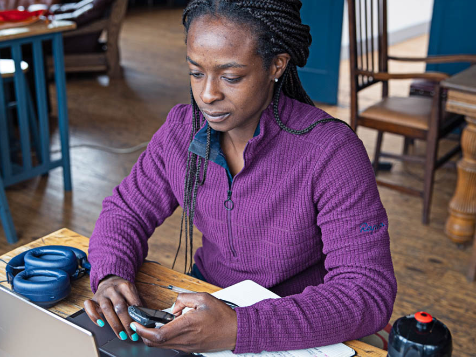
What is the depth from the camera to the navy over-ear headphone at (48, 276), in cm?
115.4
